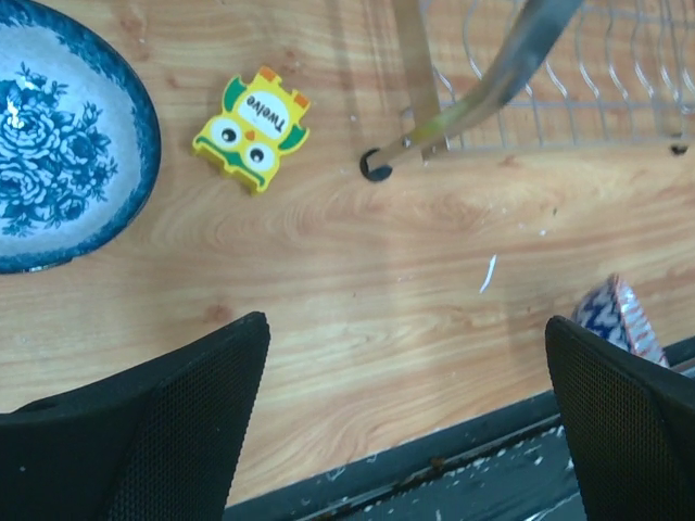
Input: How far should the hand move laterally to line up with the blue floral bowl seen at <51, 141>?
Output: Left: 0.183 metres
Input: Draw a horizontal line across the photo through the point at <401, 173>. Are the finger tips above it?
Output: No
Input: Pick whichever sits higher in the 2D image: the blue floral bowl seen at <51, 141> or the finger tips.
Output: The blue floral bowl seen at <51, 141>
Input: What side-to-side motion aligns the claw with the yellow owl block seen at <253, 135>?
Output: Left: 0.094 metres
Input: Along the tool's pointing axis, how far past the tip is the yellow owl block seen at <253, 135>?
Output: Approximately 0.156 metres
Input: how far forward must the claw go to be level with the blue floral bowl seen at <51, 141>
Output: Approximately 0.116 metres
